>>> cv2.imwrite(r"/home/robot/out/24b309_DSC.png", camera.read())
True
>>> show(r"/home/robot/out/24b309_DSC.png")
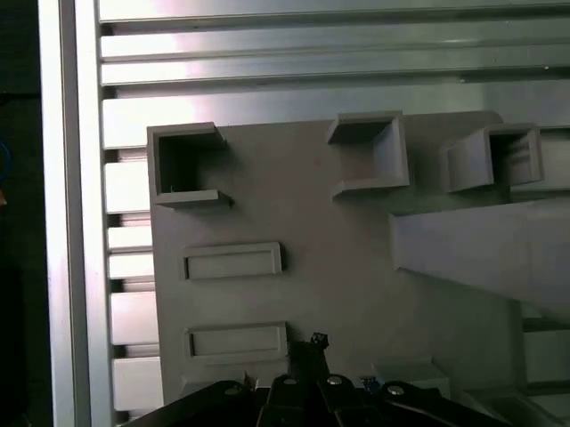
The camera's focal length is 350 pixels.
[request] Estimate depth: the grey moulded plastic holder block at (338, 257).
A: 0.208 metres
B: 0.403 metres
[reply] A: 0.208 metres
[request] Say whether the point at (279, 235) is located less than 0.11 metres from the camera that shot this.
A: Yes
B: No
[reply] B: No
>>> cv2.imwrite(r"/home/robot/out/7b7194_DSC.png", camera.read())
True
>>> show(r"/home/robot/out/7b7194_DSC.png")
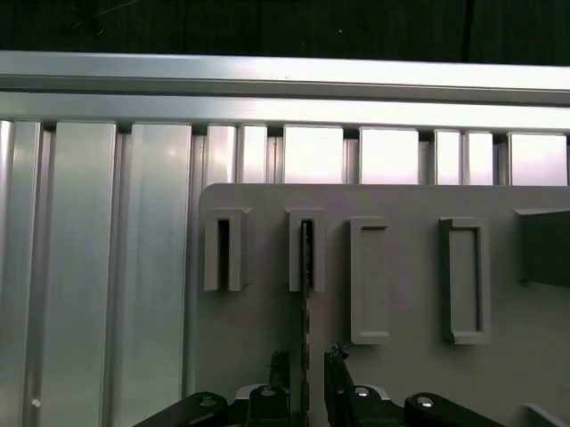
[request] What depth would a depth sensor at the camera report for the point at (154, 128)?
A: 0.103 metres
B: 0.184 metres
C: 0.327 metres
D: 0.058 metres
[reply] B: 0.184 metres
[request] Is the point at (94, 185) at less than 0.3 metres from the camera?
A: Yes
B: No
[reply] A: Yes
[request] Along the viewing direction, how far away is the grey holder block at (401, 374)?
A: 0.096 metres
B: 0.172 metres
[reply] B: 0.172 metres
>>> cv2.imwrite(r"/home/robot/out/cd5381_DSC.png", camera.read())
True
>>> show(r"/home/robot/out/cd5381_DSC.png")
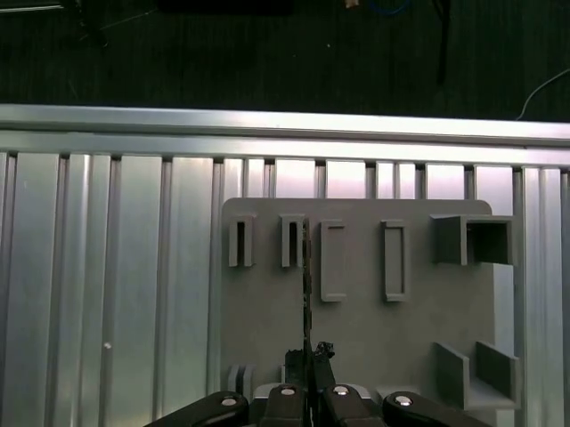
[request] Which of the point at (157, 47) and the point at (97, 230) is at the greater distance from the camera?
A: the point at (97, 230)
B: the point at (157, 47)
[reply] B: the point at (157, 47)
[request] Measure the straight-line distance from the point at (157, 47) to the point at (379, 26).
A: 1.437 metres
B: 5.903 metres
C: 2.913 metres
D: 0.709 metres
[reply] D: 0.709 metres
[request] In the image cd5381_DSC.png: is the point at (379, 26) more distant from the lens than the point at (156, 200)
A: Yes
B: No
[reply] A: Yes
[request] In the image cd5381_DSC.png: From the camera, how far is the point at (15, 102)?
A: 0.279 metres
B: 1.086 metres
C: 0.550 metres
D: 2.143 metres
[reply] B: 1.086 metres
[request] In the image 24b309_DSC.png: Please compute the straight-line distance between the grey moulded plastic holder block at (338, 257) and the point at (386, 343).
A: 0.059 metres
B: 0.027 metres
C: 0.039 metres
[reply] A: 0.059 metres
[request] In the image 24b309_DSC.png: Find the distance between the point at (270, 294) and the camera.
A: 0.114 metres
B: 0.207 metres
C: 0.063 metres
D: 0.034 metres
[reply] B: 0.207 metres
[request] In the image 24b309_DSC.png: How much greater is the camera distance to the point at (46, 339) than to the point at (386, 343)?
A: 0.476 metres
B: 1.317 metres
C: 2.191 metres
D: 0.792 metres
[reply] D: 0.792 metres
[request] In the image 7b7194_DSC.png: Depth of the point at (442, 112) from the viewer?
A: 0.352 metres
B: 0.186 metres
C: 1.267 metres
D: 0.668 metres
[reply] B: 0.186 metres
